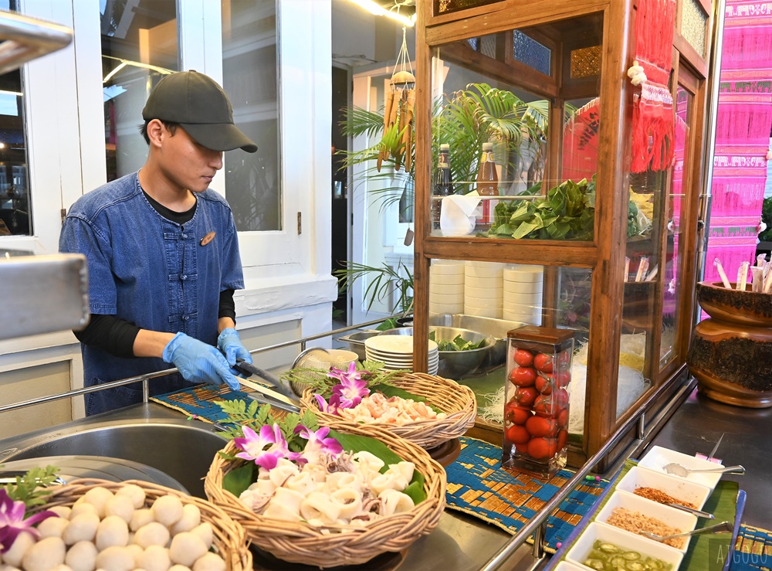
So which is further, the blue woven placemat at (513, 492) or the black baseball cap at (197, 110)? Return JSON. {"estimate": "black baseball cap"}
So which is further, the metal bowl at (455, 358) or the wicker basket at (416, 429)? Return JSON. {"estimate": "metal bowl"}
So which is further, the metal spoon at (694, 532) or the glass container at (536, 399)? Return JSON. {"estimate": "glass container"}
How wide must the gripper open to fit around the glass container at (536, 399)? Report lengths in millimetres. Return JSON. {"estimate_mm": 104}
